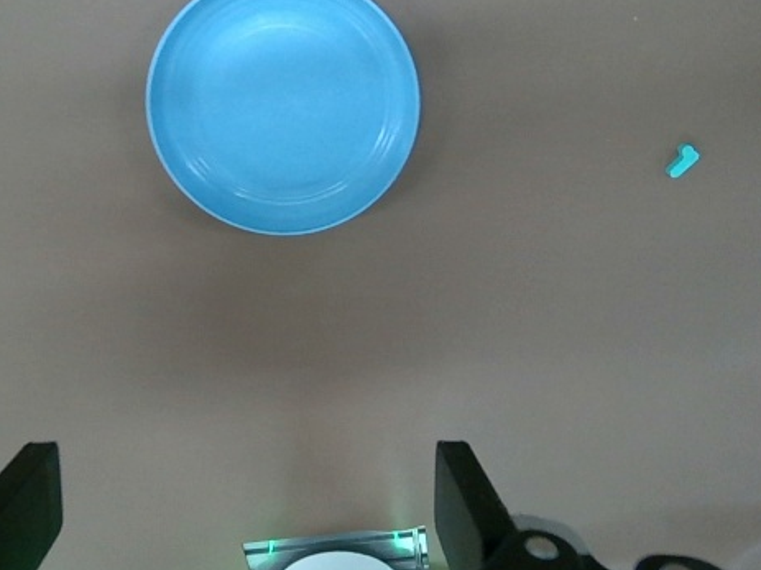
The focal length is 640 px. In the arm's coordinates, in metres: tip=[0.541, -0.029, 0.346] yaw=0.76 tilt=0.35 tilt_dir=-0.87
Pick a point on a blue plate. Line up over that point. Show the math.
Blue plate: at (281, 92)
Spot straight below the gripper: (283, 100)
Offset right in the picture ≈ -0.001 m
Offset up in the picture ≈ 0.006 m
Picture right, in the arm's axes = (cos(yaw), sin(yaw)) = (cos(0.76), sin(0.76)) = (0.725, 0.689)
Picture up, in the arm's axes = (-sin(yaw), cos(yaw)) = (-0.689, 0.725)
Move = offset right × picture right + offset up × picture up = -0.001 × (0.725, 0.689) + 0.006 × (-0.689, 0.725) = (-0.005, 0.004) m
Goal = tip + move = (0.541, -0.029) + (-0.005, 0.004) = (0.536, -0.025) m
Length of the move = √((-0.005)² + 0.004²) = 0.006 m
Lined up to begin with (within 0.02 m)? 0.006 < 0.02, so yes
